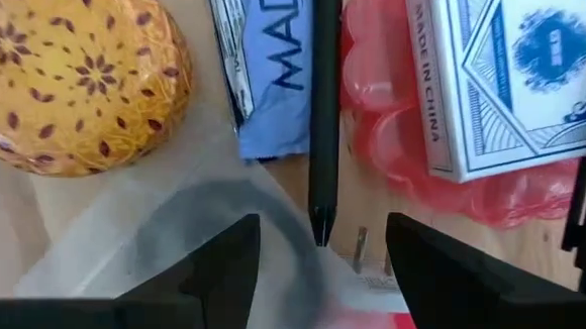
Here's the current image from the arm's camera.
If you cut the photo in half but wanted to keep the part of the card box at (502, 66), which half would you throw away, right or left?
left
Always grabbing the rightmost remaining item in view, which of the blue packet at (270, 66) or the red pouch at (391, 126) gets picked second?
the blue packet
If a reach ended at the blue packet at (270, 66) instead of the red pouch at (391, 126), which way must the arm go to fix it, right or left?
right
